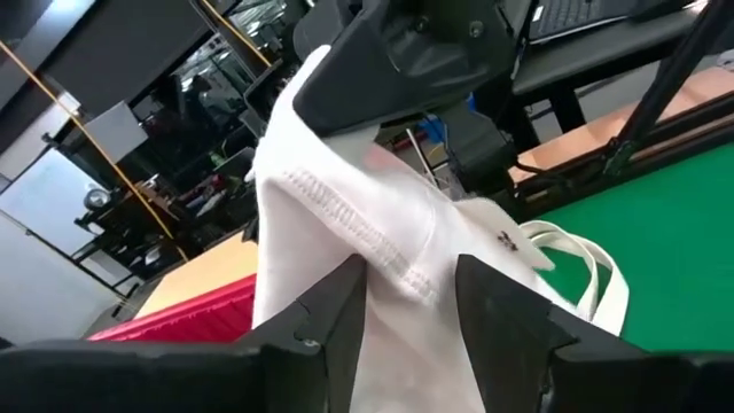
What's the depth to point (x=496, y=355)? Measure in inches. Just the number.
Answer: 3.2
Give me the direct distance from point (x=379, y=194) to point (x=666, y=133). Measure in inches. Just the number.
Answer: 21.5
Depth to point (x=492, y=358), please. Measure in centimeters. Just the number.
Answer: 8.3
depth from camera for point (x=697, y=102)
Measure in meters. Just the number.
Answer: 0.494
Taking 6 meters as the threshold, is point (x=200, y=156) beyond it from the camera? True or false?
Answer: False.
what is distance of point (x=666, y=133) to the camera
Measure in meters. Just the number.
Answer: 0.479
